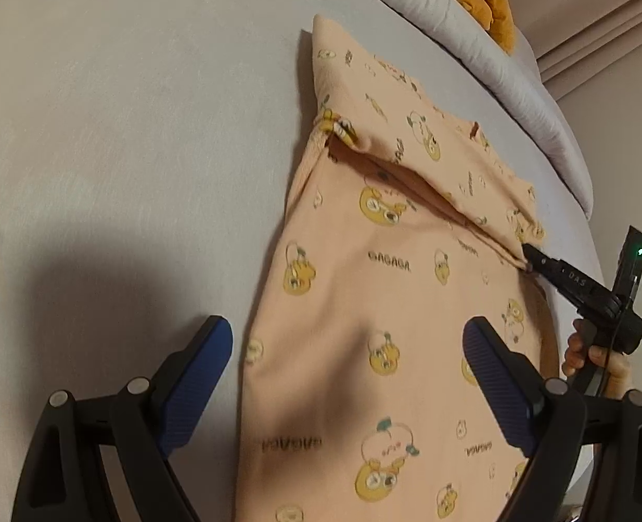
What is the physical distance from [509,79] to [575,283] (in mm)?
415

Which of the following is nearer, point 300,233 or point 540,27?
point 300,233

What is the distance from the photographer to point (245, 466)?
0.10m

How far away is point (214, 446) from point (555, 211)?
604 mm

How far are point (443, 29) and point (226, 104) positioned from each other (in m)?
0.41

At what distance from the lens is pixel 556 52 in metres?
0.92

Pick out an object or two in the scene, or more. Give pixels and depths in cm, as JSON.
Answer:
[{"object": "garment", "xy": [381, 310], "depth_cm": 16.2}, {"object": "bed", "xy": [106, 112], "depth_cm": 11.1}, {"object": "duvet", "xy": [454, 13], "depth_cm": 35.3}]

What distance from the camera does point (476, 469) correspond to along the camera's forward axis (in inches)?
6.40

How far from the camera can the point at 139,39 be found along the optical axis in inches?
5.02

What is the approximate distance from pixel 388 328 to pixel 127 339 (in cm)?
12.2

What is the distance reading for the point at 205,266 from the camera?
0.12m

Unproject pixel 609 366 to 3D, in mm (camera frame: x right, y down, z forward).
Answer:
(257, 105, 192)

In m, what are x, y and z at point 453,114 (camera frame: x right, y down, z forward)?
(0.148, -0.164, 0.314)

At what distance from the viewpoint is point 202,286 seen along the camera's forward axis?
0.392ft

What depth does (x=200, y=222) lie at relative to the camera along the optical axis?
0.13 metres

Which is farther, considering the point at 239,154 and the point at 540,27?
the point at 540,27

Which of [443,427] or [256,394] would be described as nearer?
[256,394]

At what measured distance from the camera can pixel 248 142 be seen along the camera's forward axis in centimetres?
15.1
